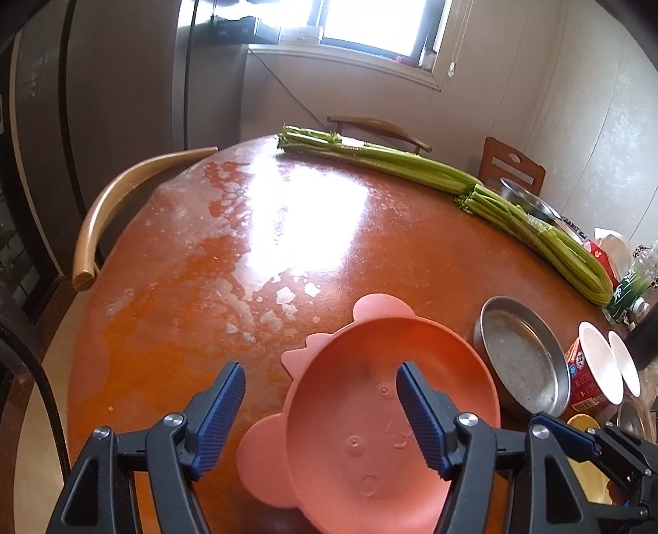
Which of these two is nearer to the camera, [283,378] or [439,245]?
[283,378]

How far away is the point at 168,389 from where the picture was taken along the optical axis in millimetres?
132

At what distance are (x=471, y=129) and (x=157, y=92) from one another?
4.482 ft

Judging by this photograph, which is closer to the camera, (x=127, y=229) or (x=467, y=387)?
(x=467, y=387)

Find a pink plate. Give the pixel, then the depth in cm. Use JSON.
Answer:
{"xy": [369, 427], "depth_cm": 13.9}

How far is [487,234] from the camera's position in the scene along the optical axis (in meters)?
0.397

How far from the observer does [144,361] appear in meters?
0.139

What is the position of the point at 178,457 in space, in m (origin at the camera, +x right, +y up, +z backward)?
(-0.042, -0.052, -0.052)

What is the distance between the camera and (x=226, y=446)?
0.117 metres

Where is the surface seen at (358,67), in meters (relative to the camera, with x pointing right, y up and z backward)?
(0.139, 0.922, -0.978)

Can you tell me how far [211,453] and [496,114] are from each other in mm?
1622

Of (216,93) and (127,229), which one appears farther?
(216,93)

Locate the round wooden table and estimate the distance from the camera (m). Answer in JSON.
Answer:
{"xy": [237, 274], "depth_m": 0.215}

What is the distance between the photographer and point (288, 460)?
0.098 metres

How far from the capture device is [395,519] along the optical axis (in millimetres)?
91

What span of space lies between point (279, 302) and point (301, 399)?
0.090 m

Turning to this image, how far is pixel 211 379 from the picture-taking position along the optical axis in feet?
0.476

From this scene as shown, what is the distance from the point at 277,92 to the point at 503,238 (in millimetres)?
1133

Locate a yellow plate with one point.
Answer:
(584, 422)

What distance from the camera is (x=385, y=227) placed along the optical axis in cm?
32.4

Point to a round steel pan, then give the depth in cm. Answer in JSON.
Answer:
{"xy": [522, 362], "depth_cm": 20.4}
